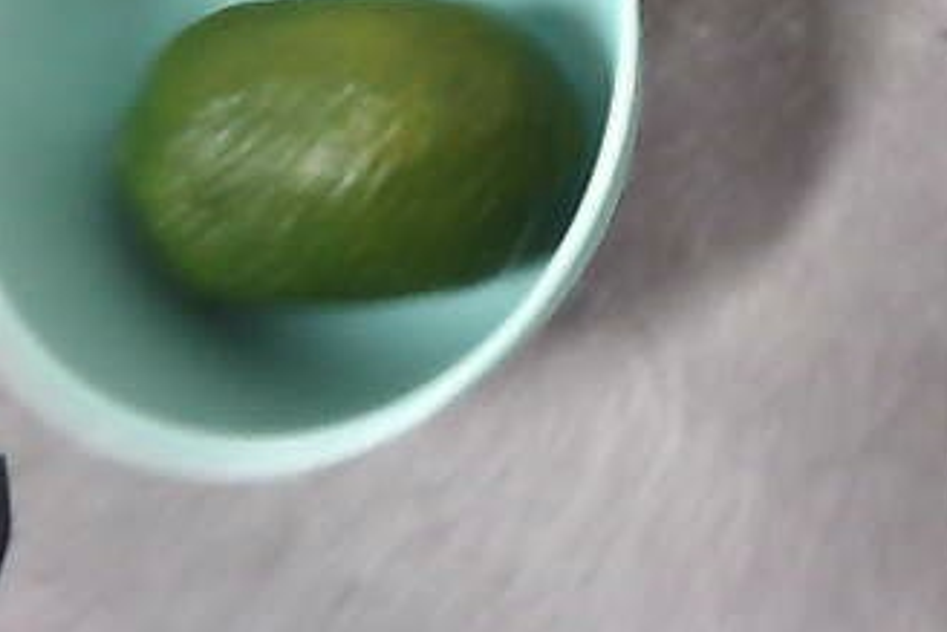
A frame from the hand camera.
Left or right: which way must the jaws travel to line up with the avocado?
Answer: Left.
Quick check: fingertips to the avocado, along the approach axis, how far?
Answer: Roughly 7.9 centimeters.
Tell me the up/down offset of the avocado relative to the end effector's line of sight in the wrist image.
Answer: 0.5 centimeters up.
